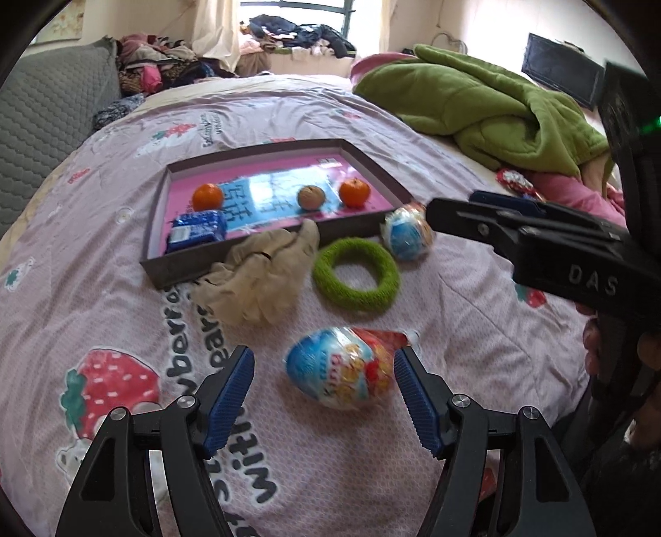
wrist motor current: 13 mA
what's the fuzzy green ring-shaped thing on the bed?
a green hair tie
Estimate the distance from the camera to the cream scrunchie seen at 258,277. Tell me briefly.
164 mm, roughly.
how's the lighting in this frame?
Daylight comes in from a window at the back, leaving a bright glare on the tray.
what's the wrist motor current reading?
The wrist motor current reads 13 mA.
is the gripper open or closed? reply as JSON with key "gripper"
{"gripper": "open"}
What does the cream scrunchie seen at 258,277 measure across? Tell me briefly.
Around 96 mm across.
